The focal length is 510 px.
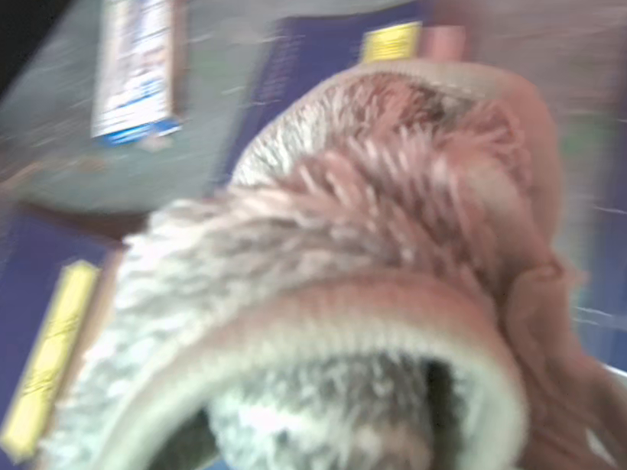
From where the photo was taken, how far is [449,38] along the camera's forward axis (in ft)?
0.949

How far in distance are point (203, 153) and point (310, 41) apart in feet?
0.331

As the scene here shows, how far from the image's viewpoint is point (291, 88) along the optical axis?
32.9cm

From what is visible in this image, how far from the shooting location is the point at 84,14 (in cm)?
42.8

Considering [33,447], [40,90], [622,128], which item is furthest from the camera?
[40,90]

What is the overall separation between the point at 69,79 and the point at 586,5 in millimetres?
381

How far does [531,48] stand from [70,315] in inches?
12.41

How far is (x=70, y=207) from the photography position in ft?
1.234

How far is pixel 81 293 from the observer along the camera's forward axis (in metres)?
0.334

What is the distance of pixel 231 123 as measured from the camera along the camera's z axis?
1.162ft

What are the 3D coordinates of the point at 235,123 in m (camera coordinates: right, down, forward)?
(-0.052, -0.073, 0.353)

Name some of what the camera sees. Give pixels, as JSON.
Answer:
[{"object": "fuzzy pink-grey cloth", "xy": [355, 251]}]

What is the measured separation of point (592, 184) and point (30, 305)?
0.342 metres

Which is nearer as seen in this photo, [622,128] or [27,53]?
[622,128]

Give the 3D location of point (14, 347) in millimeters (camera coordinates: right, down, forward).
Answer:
(-179, 60, 347)

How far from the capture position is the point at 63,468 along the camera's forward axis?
0.079 meters

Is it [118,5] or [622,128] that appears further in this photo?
[118,5]

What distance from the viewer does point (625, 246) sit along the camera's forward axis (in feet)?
0.809
